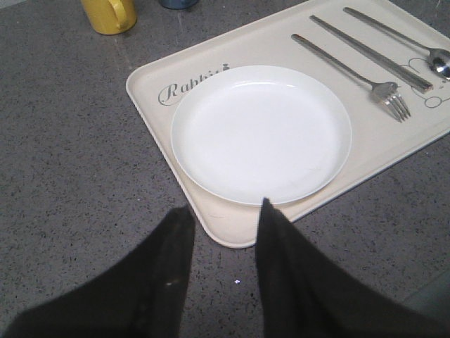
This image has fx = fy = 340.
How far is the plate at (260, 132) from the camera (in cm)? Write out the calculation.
Real size ≈ 18.3 cm
Opposite edges: (171, 135), (351, 135)
Apparent size = 351 − 171 = 180 px
Depth = focal length × real size / apparent size = 340 × 18.3 / 180 = 34.6 cm
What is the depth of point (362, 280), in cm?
27.9
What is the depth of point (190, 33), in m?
0.492
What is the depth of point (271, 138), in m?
0.368
